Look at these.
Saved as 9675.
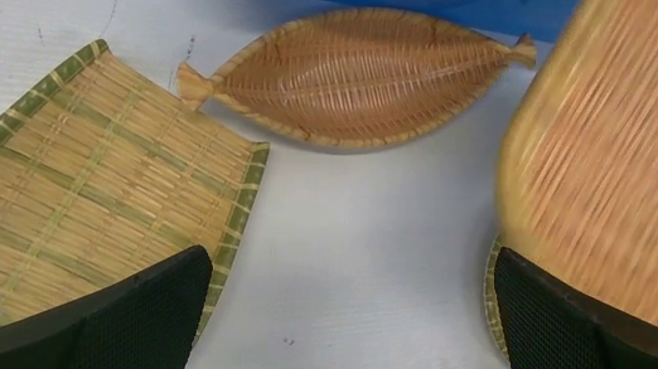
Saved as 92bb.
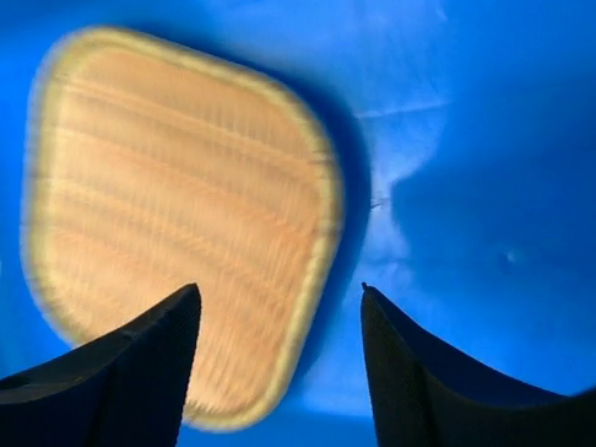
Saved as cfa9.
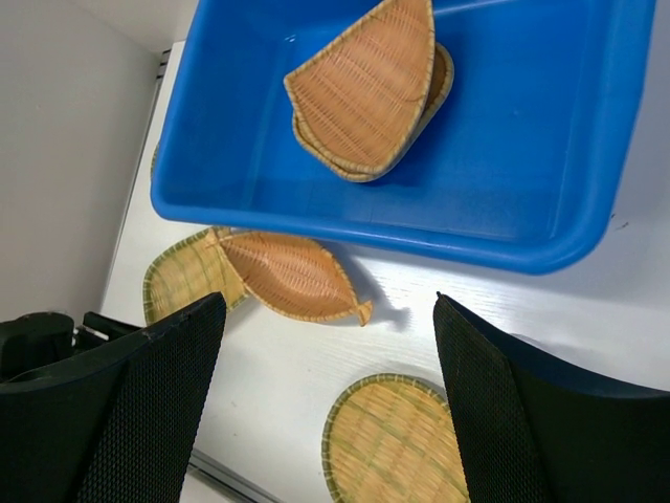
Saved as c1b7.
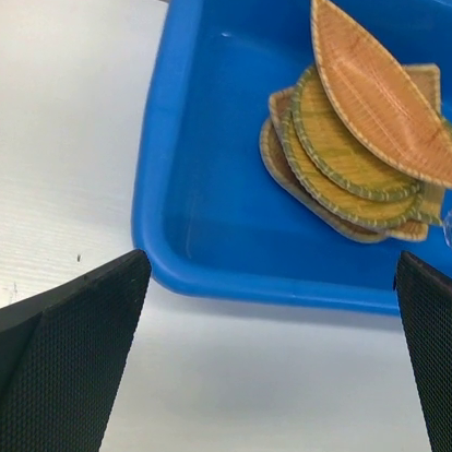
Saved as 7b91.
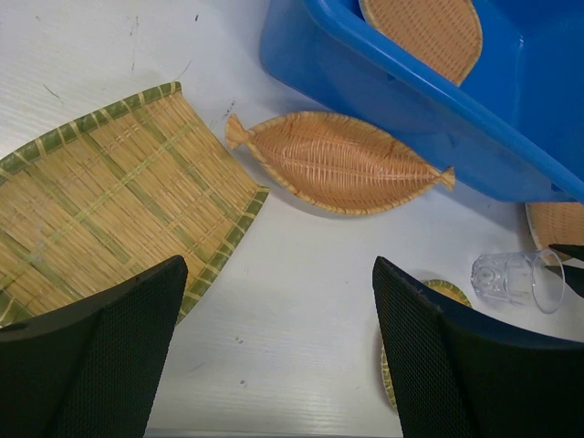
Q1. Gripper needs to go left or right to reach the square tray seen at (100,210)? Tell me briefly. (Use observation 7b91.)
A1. My answer: left.

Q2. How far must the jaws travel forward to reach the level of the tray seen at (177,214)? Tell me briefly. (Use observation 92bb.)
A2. 3.4 inches from the fingertips.

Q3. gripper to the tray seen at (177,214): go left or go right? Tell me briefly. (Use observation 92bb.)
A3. Left for the tray seen at (177,214).

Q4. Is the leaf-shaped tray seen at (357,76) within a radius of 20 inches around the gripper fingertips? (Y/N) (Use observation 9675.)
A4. Y.

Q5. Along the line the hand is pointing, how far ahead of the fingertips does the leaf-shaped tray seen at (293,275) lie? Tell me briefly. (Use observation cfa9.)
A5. 10.0 inches forward.

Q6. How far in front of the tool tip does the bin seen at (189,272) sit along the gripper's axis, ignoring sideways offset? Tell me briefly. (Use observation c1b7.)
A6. Approx. 2.7 inches.

